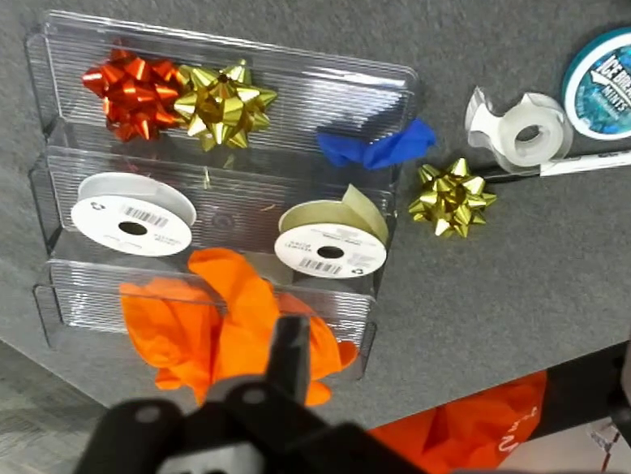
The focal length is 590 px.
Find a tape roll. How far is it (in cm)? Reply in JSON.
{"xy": [133, 213], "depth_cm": 41.3}
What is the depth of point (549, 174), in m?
0.479
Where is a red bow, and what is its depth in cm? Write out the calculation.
Location: (133, 84)
Edge pixels: (104, 110), (176, 70)
Size in the image = √((176 - 104)² + (110 - 70)²) = 82 px
Physical size ≈ 5.9 cm
Depth = focal length × physical size / size in the image = 590 × 5.9 / 82 = 42.5 cm
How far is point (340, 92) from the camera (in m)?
0.427
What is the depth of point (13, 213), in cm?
50.8
